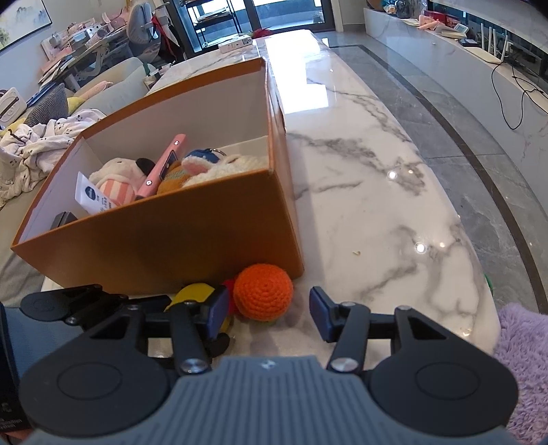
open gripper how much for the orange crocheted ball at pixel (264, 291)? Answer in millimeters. The orange crocheted ball at pixel (264, 291): about 40mm.
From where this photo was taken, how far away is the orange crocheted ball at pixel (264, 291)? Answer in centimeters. 15.9cm, roughly.
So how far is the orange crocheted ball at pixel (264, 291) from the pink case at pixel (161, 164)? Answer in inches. Close to 7.3in.
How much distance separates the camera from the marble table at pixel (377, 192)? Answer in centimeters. It's roughly 24.2cm from the lens.
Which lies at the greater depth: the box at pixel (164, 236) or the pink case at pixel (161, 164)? I'd go with the pink case.
